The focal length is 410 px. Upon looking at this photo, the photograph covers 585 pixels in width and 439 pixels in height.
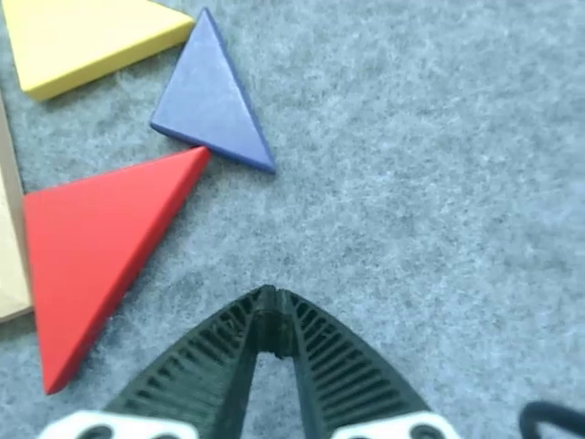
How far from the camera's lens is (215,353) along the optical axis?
9.3 centimetres

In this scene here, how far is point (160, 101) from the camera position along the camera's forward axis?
14.6 centimetres

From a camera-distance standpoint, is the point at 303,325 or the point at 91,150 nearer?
the point at 303,325

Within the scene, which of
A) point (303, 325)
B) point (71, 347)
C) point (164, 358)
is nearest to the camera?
point (164, 358)

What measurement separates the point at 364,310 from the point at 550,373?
6.0cm

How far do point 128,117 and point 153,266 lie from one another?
5.7cm

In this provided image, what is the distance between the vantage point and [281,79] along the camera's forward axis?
0.496ft

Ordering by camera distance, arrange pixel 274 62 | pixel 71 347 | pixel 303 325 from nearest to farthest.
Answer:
pixel 303 325 < pixel 71 347 < pixel 274 62

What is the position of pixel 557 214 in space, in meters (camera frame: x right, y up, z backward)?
(0.083, 0.002, -0.135)

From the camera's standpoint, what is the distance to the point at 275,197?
0.145m

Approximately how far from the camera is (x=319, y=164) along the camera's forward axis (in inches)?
5.71

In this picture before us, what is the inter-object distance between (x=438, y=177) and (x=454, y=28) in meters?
0.054

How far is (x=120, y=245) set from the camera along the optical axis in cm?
13.6

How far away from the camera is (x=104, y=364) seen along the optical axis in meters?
0.141

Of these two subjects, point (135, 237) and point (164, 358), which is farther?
point (135, 237)

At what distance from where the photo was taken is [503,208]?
0.137 metres

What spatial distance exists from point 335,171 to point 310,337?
62 millimetres

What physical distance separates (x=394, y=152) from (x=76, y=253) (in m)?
0.112

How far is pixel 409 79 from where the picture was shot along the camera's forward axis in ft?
0.479

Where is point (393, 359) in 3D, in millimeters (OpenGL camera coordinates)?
(29, -45, -133)

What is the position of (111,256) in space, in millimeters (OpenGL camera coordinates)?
(-62, -12, -135)

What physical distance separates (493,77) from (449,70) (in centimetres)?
1.5

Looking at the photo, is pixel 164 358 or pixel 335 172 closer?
pixel 164 358
